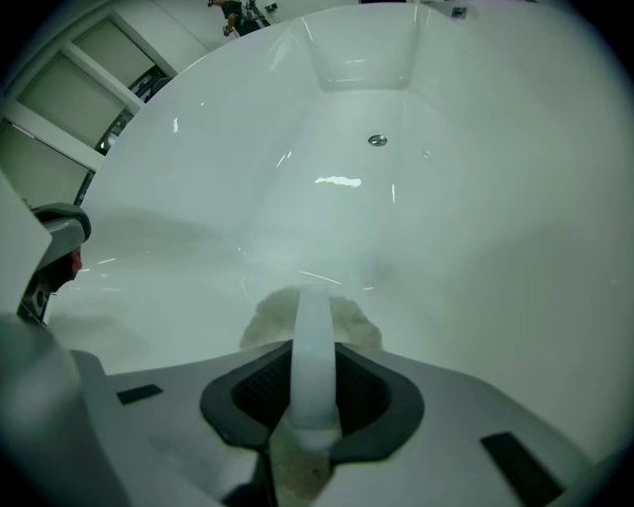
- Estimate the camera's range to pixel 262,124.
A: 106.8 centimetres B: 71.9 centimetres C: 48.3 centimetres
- C: 48.3 centimetres
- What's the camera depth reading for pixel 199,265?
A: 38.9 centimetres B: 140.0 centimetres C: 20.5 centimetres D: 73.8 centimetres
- A: 38.9 centimetres
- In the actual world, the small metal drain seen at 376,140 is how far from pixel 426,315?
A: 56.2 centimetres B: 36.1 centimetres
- A: 56.2 centimetres
